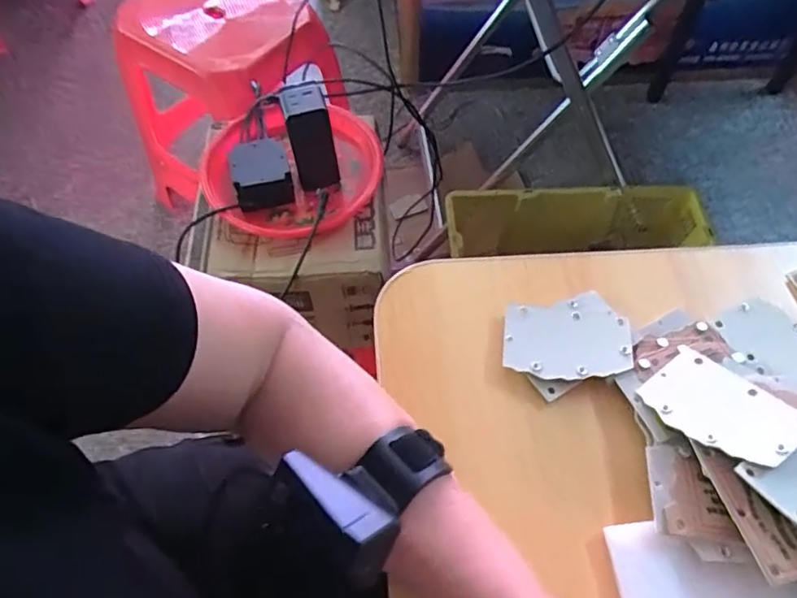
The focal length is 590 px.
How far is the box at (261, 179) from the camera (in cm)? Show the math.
Opposite edges: (254, 139), (267, 208)
Real span ≈ 9.2 cm
Apparent span = √((267 − 254)² + (208 − 139)²) = 70 px
Distance from the camera = focal length × real span / apparent span = 590 × 9.2 / 70 = 77.5 cm
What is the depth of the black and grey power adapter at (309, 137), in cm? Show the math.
Opposite edges: (298, 84), (324, 188)
Real span ≈ 13.9 cm
Apparent span = √((324 − 298)² + (188 − 84)²) = 107 px
Distance from the camera = focal length × real span / apparent span = 590 × 13.9 / 107 = 76.6 cm
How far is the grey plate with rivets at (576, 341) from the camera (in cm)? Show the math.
Opposite edges: (502, 346), (631, 329)
Real span ≈ 8.9 cm
Apparent span = √((631 − 502)² + (346 − 329)²) = 130 px
Distance from the camera = focal length × real span / apparent span = 590 × 8.9 / 130 = 40.4 cm
